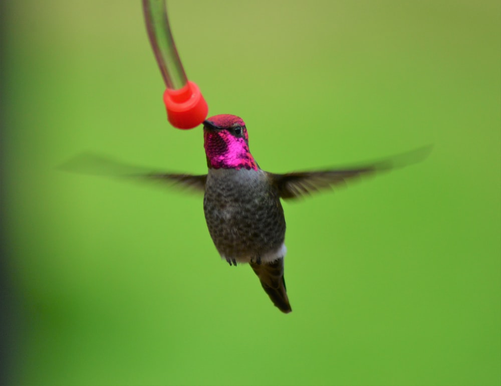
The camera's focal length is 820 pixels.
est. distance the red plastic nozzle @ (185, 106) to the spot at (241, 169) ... 6.8 cm.
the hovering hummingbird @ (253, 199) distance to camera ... 29.8 cm.
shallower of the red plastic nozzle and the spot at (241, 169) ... The red plastic nozzle.
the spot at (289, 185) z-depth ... 30.2 cm.
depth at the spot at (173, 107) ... 23.1 cm.
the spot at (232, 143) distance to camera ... 28.9 cm.
